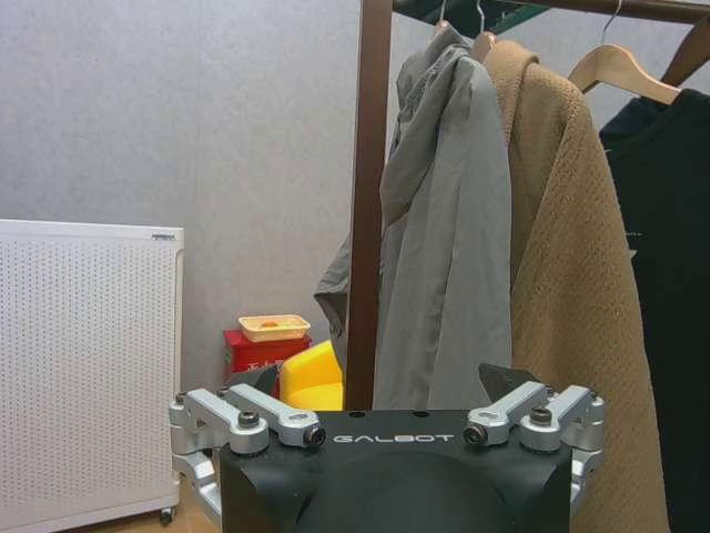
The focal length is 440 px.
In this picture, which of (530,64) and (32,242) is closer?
(530,64)

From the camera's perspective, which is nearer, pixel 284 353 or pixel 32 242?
pixel 32 242

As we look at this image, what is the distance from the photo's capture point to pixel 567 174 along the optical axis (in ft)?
1.120

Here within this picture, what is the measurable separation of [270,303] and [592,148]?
1.845 metres

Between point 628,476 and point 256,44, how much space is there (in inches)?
80.28

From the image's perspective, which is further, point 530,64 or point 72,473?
point 72,473

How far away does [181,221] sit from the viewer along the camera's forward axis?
5.952 feet

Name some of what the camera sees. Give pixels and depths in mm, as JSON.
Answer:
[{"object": "tan coat", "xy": [566, 278], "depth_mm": 341}, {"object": "grey hooded jacket", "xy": [444, 243], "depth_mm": 381}]

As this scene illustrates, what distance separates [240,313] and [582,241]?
6.019ft

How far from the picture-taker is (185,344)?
190.2cm

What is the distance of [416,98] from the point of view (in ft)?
1.479

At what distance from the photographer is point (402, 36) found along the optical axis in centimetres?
220.3

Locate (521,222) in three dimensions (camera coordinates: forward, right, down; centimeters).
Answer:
(39.3, 14.9, -4.6)

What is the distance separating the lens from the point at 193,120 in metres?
1.804

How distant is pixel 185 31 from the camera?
175.1cm

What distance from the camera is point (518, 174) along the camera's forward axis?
15.86 inches

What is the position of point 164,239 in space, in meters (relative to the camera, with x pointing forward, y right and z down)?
(1.471, -0.649, -0.117)

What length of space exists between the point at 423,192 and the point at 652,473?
0.308m
